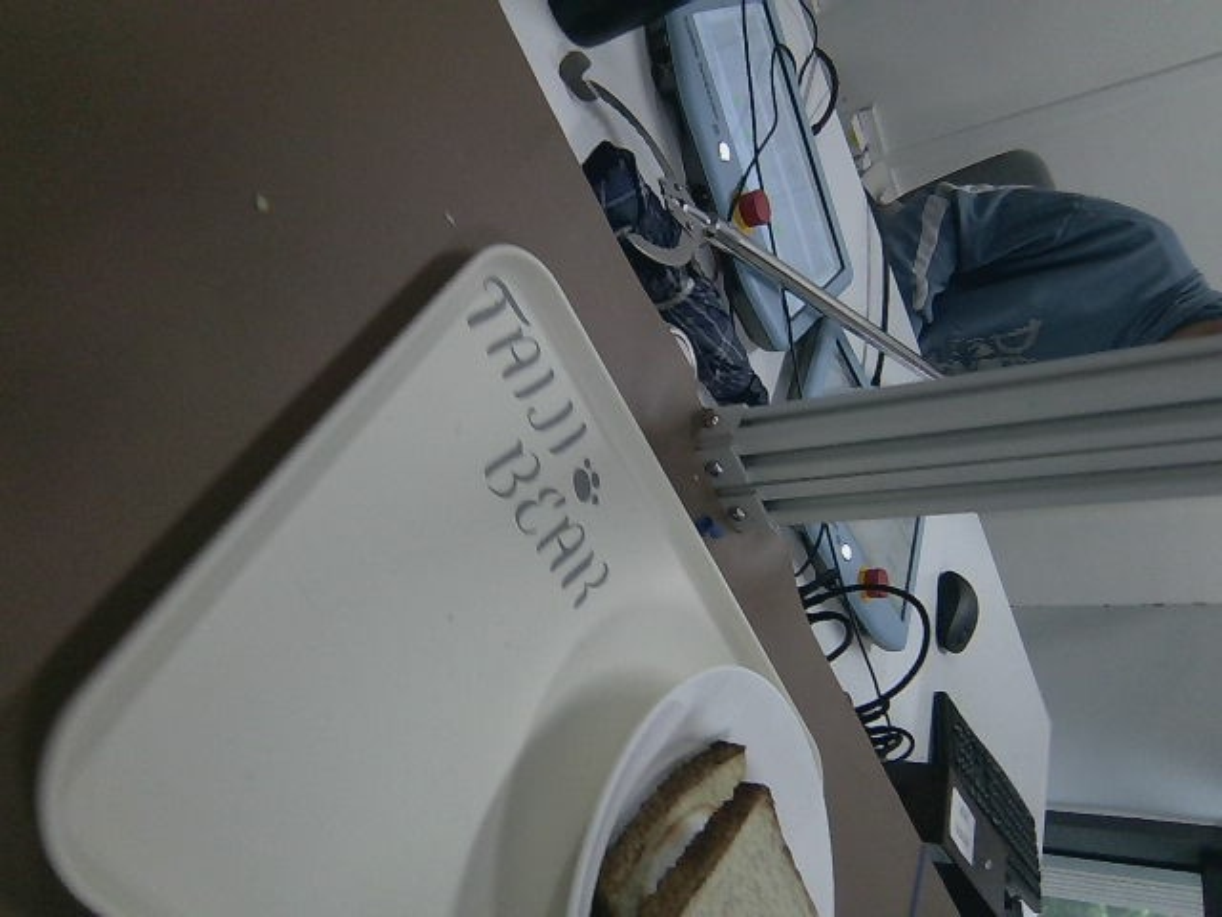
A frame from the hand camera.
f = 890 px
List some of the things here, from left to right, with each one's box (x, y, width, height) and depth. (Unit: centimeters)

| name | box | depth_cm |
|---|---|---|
| white tray | [38, 246, 737, 671] | 31.0 |
| white plate | [569, 667, 265, 250] | 42.9 |
| dark plaid cloth | [582, 141, 186, 264] | 64.7 |
| sandwich | [594, 741, 223, 176] | 35.8 |
| red emergency stop button | [733, 189, 38, 40] | 72.7 |
| black chair | [899, 149, 157, 52] | 153.5 |
| black keyboard | [930, 692, 111, 219] | 101.1 |
| black computer mouse | [936, 571, 44, 82] | 114.3 |

